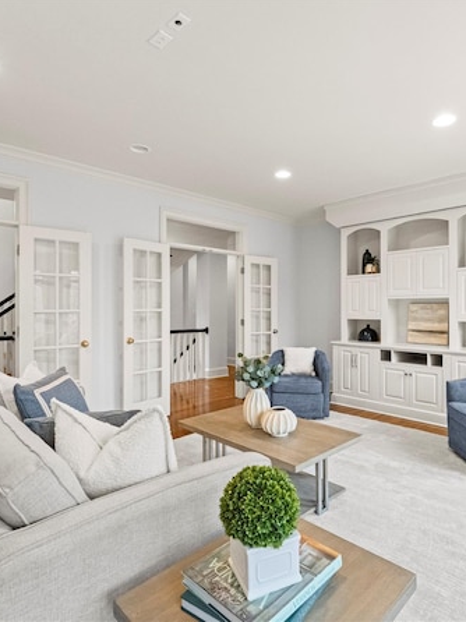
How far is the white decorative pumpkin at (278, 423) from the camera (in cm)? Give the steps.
Endpoints: (259, 421), (297, 421)
True size ≈ 25.9 cm
Size in pixels = 297 - 259 = 38 px
Focal length ≈ 400 px
Distance = focal length · true size / size in pixels = 400 · 25.9 / 38 = 272.6 cm
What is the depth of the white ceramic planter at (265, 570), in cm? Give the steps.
Endpoints: (229, 564), (300, 564)
True size ≈ 17.9 cm
Size in pixels = 300 - 229 = 71 px
Distance = focal length · true size / size in pixels = 400 · 17.9 / 71 = 100.8 cm
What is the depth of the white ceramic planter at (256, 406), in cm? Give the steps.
Endpoints: (257, 388), (257, 428)
True size ≈ 29.4 cm
Size in pixels = 428 - 388 = 40 px
Distance = focal length · true size / size in pixels = 400 · 29.4 / 40 = 294.0 cm
